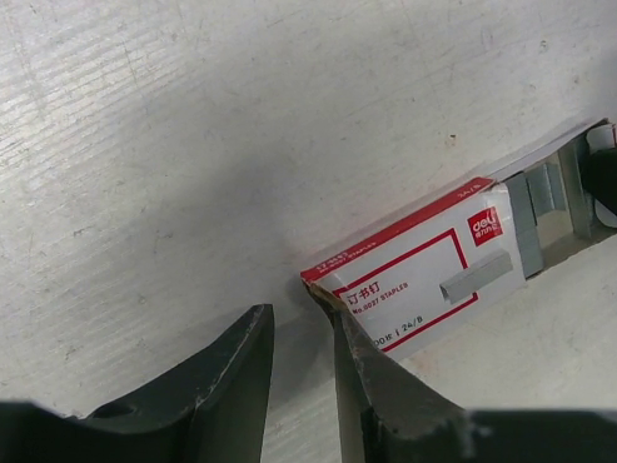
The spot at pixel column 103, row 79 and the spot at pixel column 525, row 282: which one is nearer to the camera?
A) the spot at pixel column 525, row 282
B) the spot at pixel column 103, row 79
B)
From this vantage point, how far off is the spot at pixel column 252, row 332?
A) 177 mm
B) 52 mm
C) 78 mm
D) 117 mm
D)
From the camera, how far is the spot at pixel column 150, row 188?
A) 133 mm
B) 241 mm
A)
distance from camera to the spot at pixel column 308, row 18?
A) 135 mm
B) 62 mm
A)
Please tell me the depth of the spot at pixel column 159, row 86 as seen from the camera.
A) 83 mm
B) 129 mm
B)
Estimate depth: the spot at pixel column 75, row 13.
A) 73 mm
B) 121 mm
B)
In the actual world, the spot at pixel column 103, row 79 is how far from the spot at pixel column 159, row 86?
13 mm
